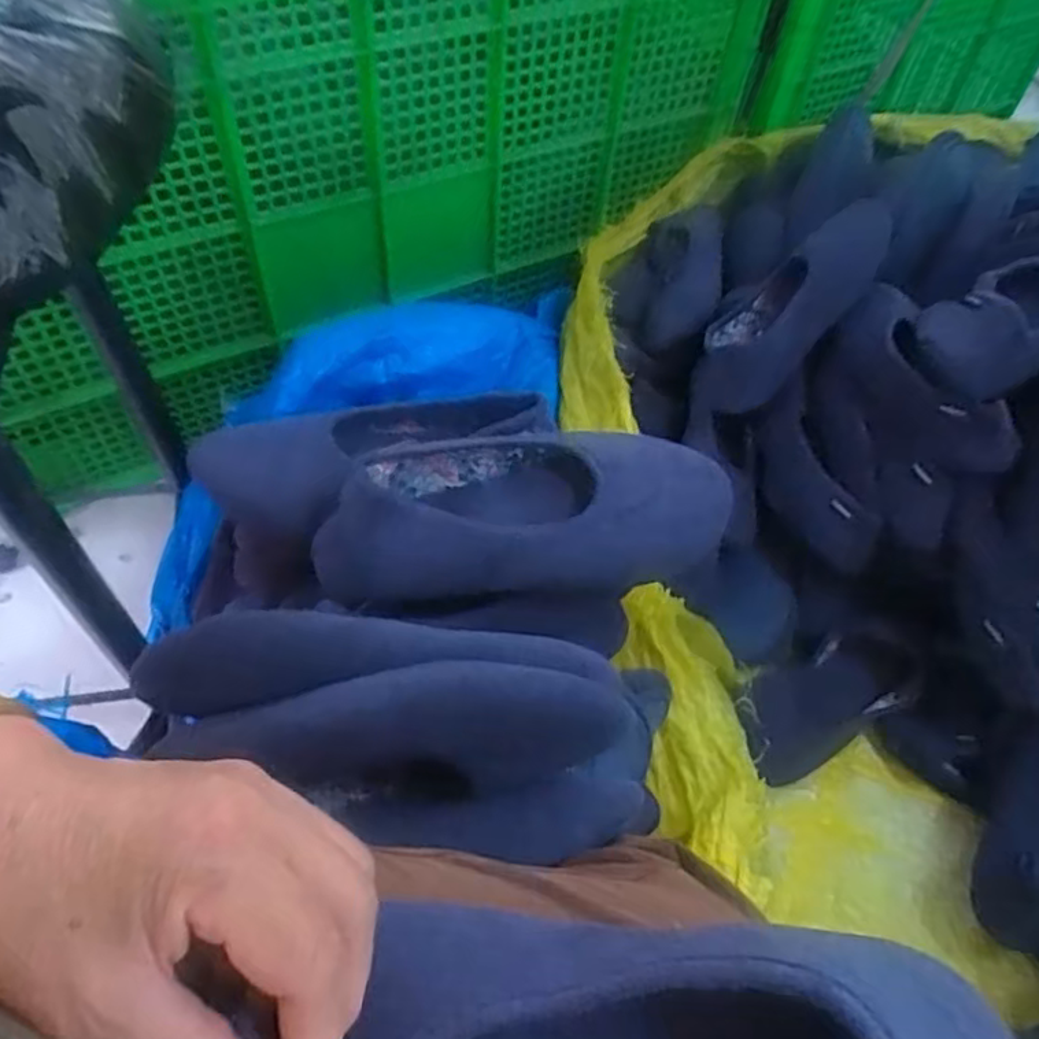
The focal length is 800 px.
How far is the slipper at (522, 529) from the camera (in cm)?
49.5
